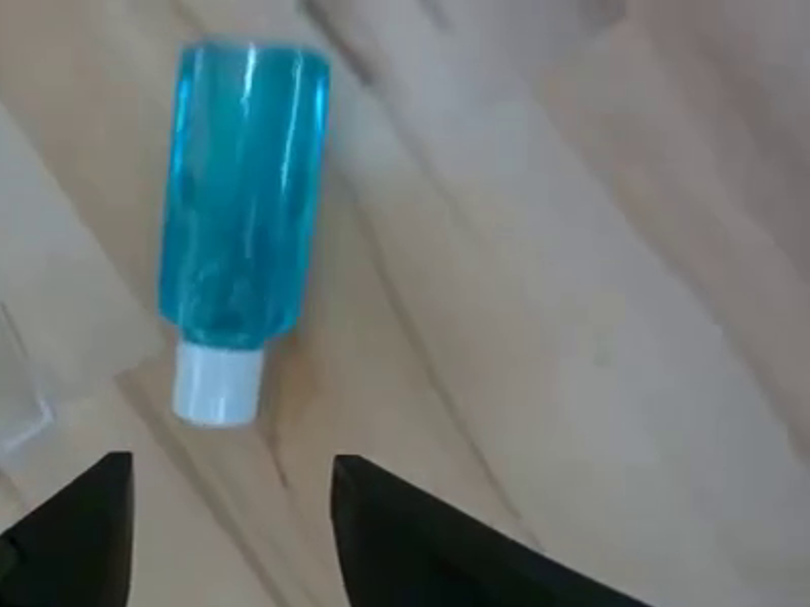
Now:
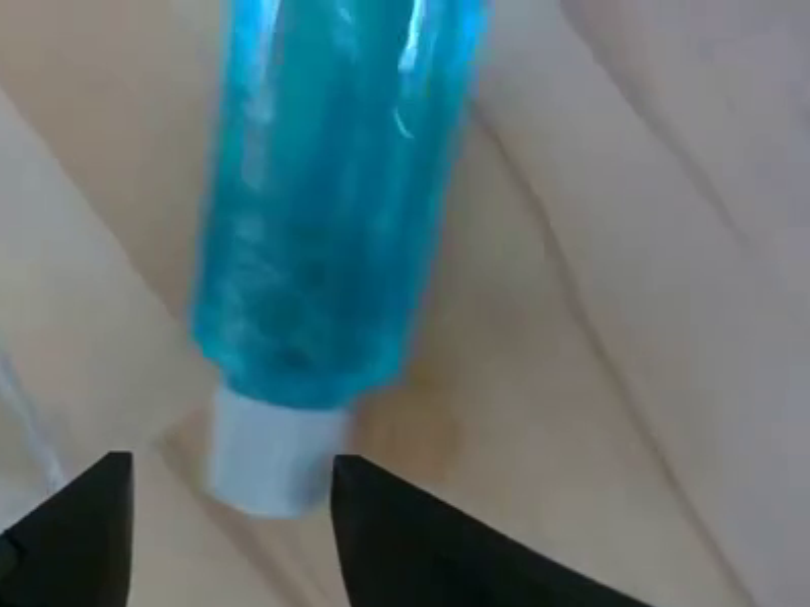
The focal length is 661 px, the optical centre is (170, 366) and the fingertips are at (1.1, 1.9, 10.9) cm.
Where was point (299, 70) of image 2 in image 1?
[222, 112]
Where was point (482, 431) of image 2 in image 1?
[336, 379]
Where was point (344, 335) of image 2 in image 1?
[261, 302]
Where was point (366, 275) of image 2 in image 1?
[269, 261]
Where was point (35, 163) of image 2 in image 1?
[43, 179]
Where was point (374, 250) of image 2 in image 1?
[274, 244]
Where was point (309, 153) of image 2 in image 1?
[232, 174]
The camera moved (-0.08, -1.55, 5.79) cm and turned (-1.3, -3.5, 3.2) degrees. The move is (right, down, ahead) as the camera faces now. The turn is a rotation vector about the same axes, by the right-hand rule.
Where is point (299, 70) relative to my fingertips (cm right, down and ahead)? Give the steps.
Match in image 1: (222, 112)
Lens distortion: small
With the camera's turn undone = (222, 112) rotated by (1.3, 3.5, -3.2) degrees = (249, 89)
Disparity in x = 249 - 299 = -50 px
Pixels from centre = 249 - 170 = 79 px
Depth = (focal length · move right - pixels from centre · move ahead) / disparity = (661 · (-0.08) - 79 · 5.79) / (-50) = (-52.88 - 457.41) / (-50) = -510.29 / (-50) = 10.2 cm
Right of the camera = (x - centre x) · depth / focal length = (299 - 170) · 10.2 / 661 = 2.0 cm
Down from the camera = (y - centre y) · depth / focal length = (70 - 366) · 10.2 / 661 = -4.6 cm
Offset = (right, down, depth) - fingertips = (2.0, -4.6, 10.2) - (1.1, 1.9, 10.9) = (0.9, -6.5, -0.7) cm
Is that point where the fingertips would close? no
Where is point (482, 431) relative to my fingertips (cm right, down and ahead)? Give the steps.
Match in image 1: (336, 379)
Lens distortion: small
With the camera's turn undone = (336, 379) rotated by (1.3, 3.5, -3.2) degrees = (380, 354)
Disparity in x = 380 - 482 = -102 px
Pixels from centre = 380 - 170 = 210 px
Depth = (focal length · move right - pixels from centre · move ahead) / disparity = (661 · (-0.08) - 210 · 5.79) / (-102) = (-52.88 - 1215.9) / (-102) = -1268.78 / (-102) = 12.4 cm
Right of the camera = (x - centre x) · depth / focal length = (482 - 170) · 12.4 / 661 = 5.9 cm
Down from the camera = (y - centre y) · depth / focal length = (431 - 366) · 12.4 / 661 = 1.2 cm
Offset = (right, down, depth) - fingertips = (5.9, 1.2, 12.4) - (1.1, 1.9, 10.9) = (4.8, -0.7, 1.5) cm
Is that point where the fingertips would close? no
